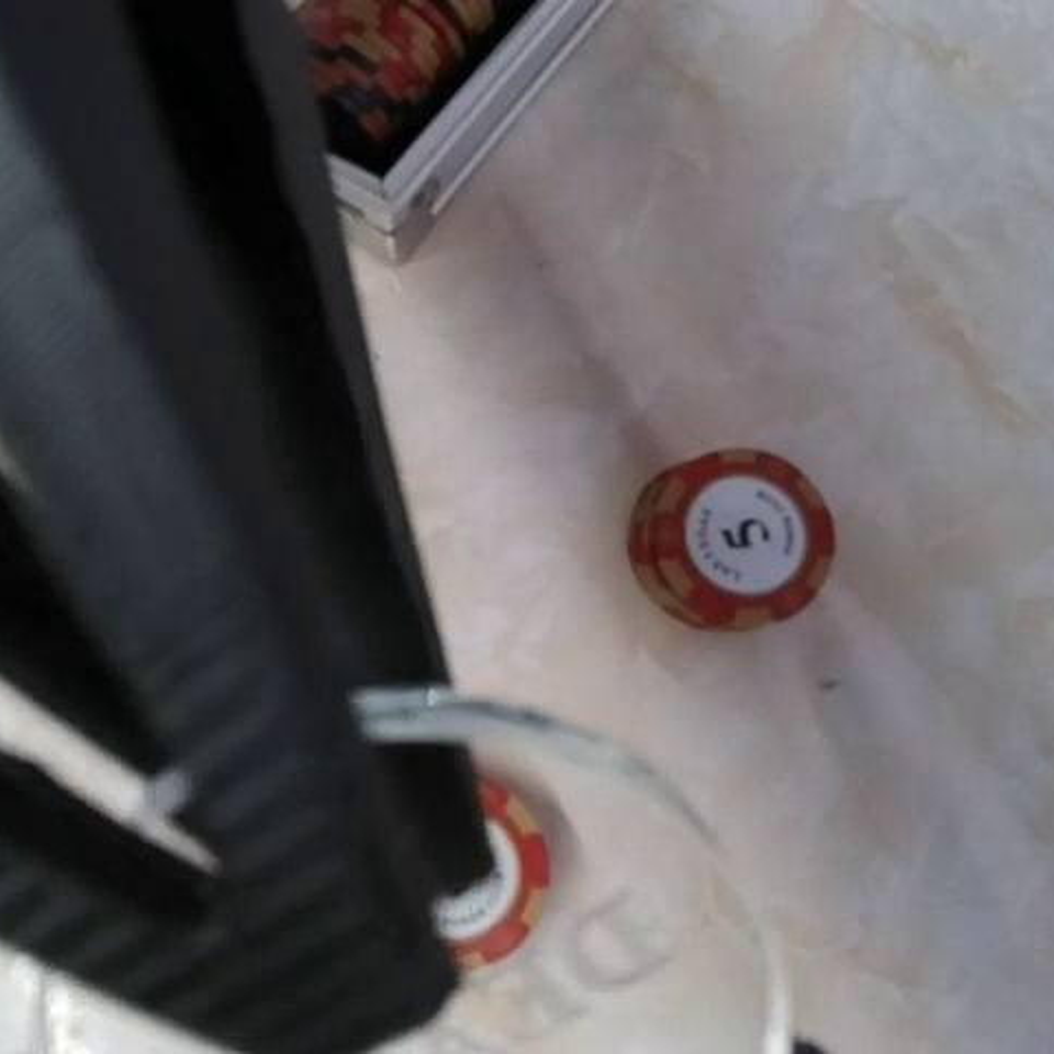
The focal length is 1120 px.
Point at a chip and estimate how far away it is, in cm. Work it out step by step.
Position in the image: (486, 923)
Edge pixels: (468, 968), (526, 807)
Size in the image = sqrt((526 - 468)**2 + (968 - 807)**2) = 171 px
Real size ~ 3.6 cm
Depth = focal length * real size / size in the image = 1120 * 3.6 / 171 = 23.6 cm
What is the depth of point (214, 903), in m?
0.068
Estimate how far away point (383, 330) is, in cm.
27.3
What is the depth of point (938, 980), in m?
0.219
